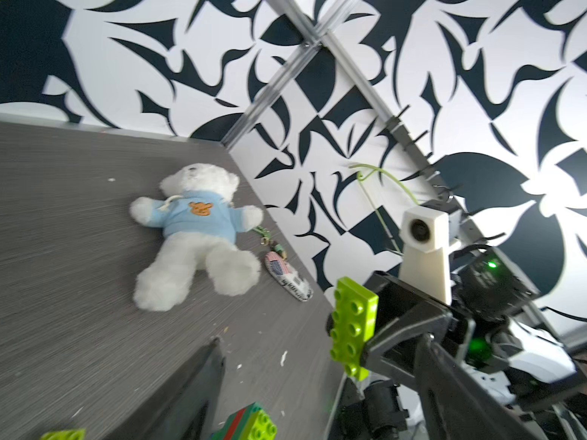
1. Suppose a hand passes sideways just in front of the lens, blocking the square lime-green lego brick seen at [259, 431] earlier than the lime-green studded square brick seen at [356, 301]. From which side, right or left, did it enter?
left
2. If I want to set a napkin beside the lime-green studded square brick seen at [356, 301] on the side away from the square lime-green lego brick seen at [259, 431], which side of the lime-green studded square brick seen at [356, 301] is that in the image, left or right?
right
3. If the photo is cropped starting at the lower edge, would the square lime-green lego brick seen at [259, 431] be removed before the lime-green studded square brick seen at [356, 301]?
yes
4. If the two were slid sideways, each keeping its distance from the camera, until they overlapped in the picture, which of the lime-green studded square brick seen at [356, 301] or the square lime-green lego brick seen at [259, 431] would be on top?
the lime-green studded square brick
